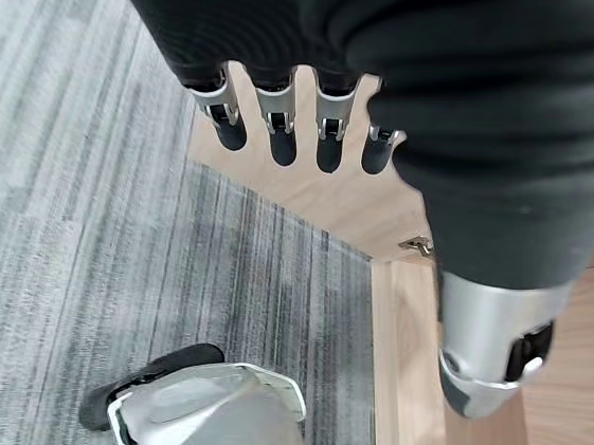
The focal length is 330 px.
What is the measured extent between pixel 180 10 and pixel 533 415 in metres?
0.88

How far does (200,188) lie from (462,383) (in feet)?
1.84

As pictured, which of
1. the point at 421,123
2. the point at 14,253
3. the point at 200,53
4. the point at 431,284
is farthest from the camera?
the point at 431,284

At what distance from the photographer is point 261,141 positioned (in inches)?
18.73

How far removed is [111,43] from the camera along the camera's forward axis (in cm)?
61.8

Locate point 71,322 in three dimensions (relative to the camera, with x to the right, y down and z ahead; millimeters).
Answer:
(-309, 139, 453)

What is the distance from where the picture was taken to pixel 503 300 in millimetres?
70

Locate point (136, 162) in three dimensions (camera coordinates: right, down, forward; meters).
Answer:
(-0.266, -0.099, 0.565)

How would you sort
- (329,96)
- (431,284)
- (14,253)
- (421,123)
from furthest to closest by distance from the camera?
(431,284) > (14,253) > (329,96) > (421,123)

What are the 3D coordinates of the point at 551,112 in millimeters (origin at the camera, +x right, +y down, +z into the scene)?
(37, -16, 49)

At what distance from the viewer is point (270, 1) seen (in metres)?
0.07

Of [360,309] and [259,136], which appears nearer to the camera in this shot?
[259,136]

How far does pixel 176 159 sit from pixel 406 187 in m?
0.39

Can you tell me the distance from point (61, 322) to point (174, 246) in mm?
180

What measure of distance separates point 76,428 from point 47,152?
1.291 feet

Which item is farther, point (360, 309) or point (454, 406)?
point (360, 309)

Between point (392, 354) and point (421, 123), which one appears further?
point (392, 354)

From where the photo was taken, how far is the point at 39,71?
55.1 centimetres

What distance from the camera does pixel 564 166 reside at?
5.2 centimetres

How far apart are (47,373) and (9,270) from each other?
0.15 m

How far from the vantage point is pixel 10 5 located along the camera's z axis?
0.56m

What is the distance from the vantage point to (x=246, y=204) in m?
0.62

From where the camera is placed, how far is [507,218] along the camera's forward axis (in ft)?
0.20
